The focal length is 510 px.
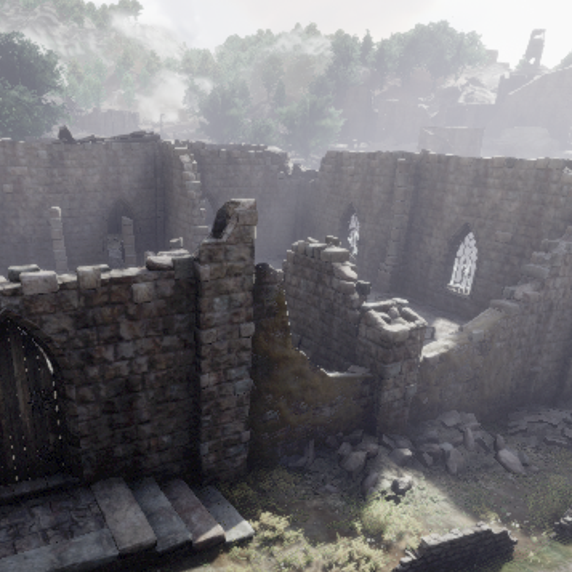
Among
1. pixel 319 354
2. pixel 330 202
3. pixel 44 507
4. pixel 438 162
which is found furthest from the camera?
pixel 330 202

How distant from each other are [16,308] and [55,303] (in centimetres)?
68

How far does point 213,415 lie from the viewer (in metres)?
11.8

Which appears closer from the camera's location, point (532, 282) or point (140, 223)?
point (532, 282)

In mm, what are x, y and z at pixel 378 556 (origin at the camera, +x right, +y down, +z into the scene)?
(2021, 5886, 10480)

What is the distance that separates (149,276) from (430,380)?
9.70 meters

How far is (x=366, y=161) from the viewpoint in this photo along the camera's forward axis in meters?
29.6

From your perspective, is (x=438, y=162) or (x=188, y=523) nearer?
(x=188, y=523)

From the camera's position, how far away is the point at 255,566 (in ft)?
32.5

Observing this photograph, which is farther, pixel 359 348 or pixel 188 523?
pixel 359 348

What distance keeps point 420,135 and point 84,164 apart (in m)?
39.1

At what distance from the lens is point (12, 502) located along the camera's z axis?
33.4ft

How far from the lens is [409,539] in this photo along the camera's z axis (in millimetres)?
11075

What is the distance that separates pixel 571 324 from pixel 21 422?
18.7 m

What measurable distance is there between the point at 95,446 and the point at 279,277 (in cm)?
1020

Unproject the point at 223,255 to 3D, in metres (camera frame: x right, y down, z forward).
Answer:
(-1.35, -0.58, 11.08)

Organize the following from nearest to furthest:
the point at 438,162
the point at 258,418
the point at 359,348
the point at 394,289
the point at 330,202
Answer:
1. the point at 258,418
2. the point at 359,348
3. the point at 438,162
4. the point at 394,289
5. the point at 330,202

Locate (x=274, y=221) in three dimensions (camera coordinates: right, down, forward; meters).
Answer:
(-0.81, -3.99, 34.83)

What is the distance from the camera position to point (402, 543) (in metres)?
11.1

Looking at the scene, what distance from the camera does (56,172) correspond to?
27.3 m

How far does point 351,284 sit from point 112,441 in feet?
27.9

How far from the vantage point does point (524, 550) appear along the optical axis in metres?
11.5

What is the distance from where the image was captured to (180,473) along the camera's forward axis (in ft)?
39.6
